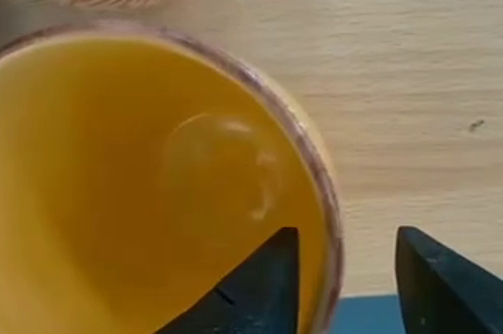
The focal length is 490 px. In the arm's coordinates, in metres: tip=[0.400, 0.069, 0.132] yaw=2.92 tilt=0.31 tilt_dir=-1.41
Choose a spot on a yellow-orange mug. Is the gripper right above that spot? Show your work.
Yellow-orange mug: at (106, 205)
Spot straight below the gripper: (367, 203)
Offset right in the image ≈ -0.078 m
Offset up in the image ≈ 0.006 m
Image right, in the arm's axes = (cos(yaw), sin(yaw)) = (cos(2.92), sin(2.92)) = (-0.976, 0.220)
Image up, in the arm's axes = (-sin(yaw), cos(yaw)) = (-0.220, -0.976)
Move = offset right × image right + offset up × image up = -0.078 × (-0.976, 0.220) + 0.006 × (-0.220, -0.976) = (0.075, -0.023) m
Target = tip + move = (0.400, 0.069) + (0.075, -0.023) = (0.475, 0.046) m
Length of the move = √(0.075² + (-0.023)²) = 0.078 m
Lined up (within 0.02 m)? 0.078 ≥ 0.02, so no
